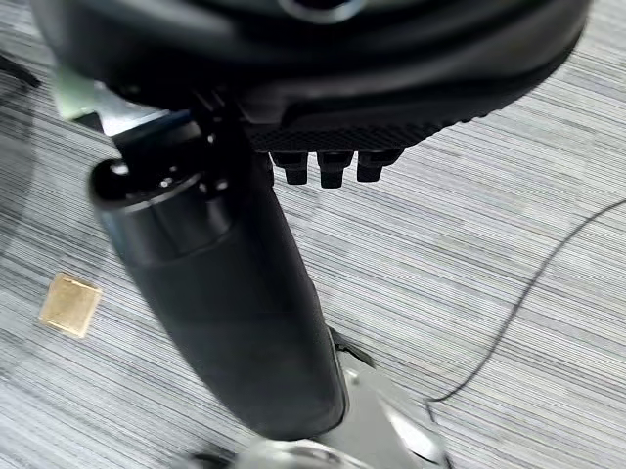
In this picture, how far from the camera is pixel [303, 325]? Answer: Around 82 millimetres.
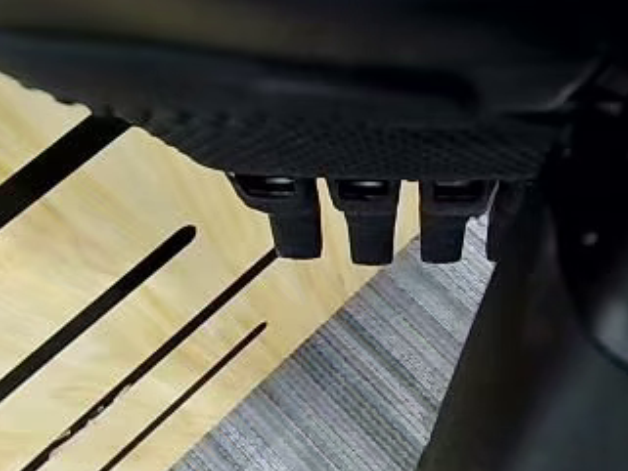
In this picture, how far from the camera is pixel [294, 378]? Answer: Around 712 millimetres.
